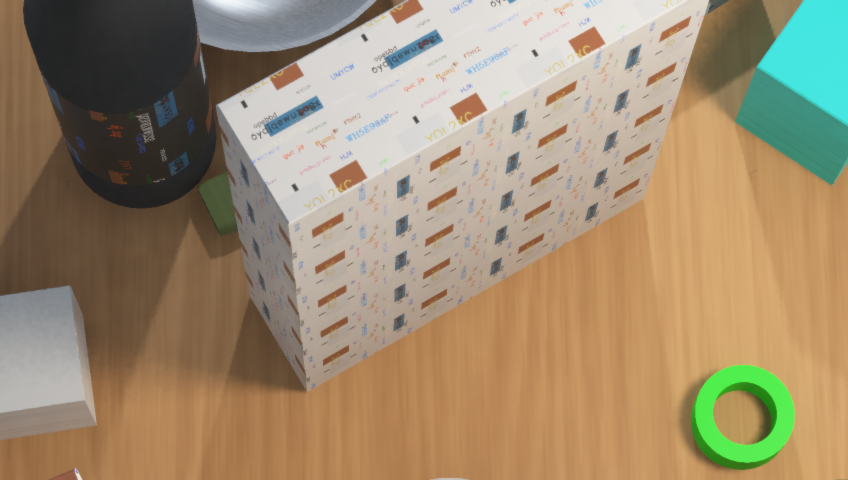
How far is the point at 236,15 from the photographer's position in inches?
54.37

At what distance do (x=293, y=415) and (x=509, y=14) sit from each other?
32.8 centimetres

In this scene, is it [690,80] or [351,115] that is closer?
[351,115]

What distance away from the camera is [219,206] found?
1.348m

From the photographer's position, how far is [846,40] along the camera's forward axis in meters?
1.300

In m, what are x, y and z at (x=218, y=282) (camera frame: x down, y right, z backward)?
(0.022, -0.105, -1.348)

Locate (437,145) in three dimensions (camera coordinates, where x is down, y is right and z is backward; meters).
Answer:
(-0.038, 0.005, -1.065)

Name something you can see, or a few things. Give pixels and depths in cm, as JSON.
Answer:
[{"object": "box", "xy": [441, 158], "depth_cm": 108.5}]

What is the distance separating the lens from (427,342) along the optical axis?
4.401ft

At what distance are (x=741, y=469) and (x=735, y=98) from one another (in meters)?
0.197

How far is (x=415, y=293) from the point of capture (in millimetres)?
1272

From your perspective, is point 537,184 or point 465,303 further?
point 465,303

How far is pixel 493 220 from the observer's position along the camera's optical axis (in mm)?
1228

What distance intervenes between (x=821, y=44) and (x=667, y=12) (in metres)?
0.241

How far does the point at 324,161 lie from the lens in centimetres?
105.6

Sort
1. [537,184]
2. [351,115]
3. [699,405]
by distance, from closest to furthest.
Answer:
[351,115]
[537,184]
[699,405]

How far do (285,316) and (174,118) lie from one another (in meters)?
0.108

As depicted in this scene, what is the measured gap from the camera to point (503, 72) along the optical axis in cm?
106.8
